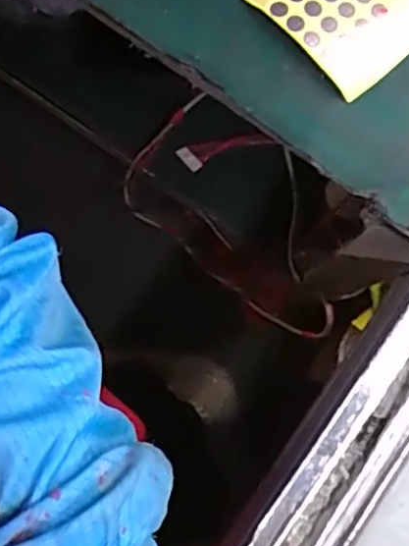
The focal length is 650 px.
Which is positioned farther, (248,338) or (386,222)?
(248,338)

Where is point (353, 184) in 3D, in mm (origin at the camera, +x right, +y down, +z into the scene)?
(74, -44, 318)

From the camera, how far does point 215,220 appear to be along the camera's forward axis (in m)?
0.774

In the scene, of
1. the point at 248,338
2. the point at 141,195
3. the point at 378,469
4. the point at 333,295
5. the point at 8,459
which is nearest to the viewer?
the point at 8,459

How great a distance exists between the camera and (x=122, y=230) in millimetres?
1075

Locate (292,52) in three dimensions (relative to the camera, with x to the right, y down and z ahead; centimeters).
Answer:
(4.6, -11.4, 33.1)

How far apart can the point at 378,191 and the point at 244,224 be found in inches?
17.82

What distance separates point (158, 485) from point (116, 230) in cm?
78.3

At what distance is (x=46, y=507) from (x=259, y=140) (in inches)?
21.00

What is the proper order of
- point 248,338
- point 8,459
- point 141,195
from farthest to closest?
point 248,338 → point 141,195 → point 8,459

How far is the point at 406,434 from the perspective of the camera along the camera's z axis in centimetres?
34.0

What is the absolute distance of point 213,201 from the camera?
2.512ft

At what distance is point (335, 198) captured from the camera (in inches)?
27.53

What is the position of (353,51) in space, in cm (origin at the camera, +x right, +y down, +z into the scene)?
(7.8, -11.5, 33.1)

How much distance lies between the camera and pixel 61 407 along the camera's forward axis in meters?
0.317

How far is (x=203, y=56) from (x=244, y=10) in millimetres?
36

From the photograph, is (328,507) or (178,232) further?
(178,232)

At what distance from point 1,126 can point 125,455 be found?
80.7cm

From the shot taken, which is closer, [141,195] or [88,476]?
[88,476]

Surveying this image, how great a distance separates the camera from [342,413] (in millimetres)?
339

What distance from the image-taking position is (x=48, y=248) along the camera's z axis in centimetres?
33.7

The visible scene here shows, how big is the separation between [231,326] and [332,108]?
2.526ft

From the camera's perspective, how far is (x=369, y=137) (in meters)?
0.333
